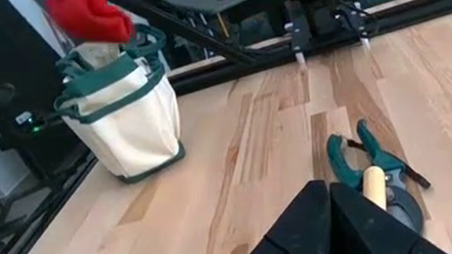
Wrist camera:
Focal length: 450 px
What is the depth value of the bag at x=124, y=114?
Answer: Its depth is about 49.6 cm.
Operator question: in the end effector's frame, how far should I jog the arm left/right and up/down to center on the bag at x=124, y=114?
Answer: Move the gripper 19.9 cm to the left and 11.3 cm down.
